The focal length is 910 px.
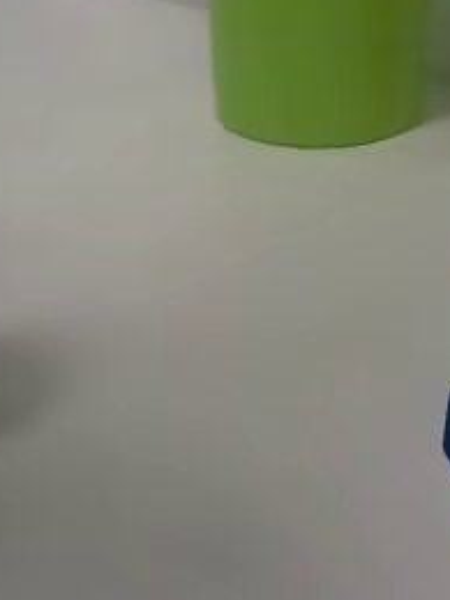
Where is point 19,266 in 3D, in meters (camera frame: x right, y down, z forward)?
(-0.113, -0.018, 0.497)

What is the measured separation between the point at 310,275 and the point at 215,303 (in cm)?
5.4

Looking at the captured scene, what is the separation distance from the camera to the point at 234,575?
1.069ft

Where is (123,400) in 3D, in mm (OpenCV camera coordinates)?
(-44, 43, 402)

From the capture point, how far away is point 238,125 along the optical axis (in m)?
0.628

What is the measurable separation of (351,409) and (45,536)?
5.35 inches

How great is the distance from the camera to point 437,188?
55.9 cm

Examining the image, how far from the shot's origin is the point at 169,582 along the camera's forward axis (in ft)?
1.059

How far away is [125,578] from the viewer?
324mm

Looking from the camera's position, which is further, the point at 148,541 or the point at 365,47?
the point at 365,47

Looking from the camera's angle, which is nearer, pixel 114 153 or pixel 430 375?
pixel 430 375

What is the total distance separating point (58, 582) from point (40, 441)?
72 mm

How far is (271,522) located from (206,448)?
0.146ft

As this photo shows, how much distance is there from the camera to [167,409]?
0.396 meters

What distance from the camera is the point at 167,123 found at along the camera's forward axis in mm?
653

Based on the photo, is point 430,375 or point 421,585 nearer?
point 421,585

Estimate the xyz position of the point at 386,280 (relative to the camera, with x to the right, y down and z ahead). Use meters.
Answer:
(0.080, -0.011, 0.475)

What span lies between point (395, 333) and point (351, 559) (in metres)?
0.134

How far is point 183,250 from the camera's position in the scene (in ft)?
1.662

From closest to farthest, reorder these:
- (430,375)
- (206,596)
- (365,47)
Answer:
(206,596)
(430,375)
(365,47)

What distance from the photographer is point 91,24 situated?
87.2 cm

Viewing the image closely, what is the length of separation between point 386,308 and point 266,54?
0.690 ft

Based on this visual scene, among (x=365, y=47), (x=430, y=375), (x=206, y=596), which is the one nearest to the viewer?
(x=206, y=596)
